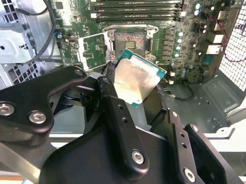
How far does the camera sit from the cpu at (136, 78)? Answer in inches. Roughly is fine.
6
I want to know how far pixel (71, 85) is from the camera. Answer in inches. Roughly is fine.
4
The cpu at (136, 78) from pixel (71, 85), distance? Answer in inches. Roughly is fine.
3
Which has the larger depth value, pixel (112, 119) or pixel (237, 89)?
pixel (237, 89)
